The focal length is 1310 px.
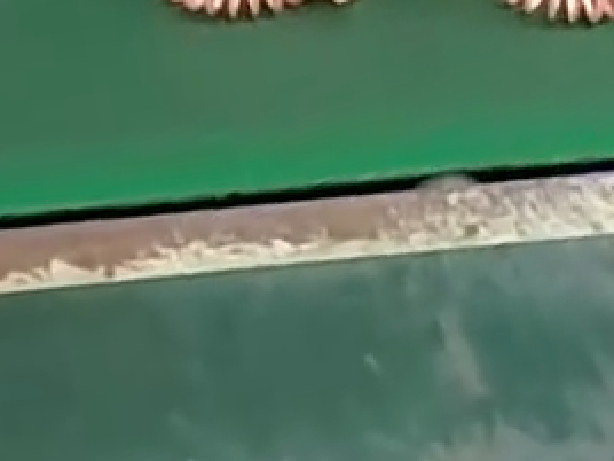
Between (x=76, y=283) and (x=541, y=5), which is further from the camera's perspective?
(x=541, y=5)

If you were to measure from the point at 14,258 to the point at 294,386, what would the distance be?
0.105 metres

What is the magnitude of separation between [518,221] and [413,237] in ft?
0.118

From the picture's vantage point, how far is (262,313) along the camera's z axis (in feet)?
1.355

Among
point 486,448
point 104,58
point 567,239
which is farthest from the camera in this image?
point 104,58

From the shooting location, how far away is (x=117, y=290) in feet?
1.390

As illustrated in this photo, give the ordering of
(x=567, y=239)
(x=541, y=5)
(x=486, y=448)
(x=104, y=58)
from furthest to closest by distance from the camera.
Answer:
(x=104, y=58), (x=541, y=5), (x=567, y=239), (x=486, y=448)

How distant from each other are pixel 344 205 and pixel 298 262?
0.027m

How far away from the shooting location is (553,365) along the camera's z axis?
16.02 inches

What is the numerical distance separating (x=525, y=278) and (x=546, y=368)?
0.032 m

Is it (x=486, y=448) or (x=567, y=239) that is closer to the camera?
(x=486, y=448)

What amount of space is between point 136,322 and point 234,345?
0.108 feet

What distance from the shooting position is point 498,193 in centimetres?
44.6

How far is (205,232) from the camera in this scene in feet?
1.438

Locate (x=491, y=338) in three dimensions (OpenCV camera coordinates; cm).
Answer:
(5.8, 3.4, 41.1)

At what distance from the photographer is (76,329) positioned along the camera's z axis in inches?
16.36

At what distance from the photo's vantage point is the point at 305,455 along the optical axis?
1.282ft

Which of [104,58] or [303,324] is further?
[104,58]

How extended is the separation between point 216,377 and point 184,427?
0.062 feet

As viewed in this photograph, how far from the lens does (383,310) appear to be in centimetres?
41.4

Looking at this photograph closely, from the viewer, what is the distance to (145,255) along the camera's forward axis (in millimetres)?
434

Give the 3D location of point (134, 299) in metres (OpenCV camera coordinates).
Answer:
(-0.056, 0.022, 0.421)

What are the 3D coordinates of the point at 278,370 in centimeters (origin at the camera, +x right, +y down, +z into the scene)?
(-0.9, 4.3, 40.4)
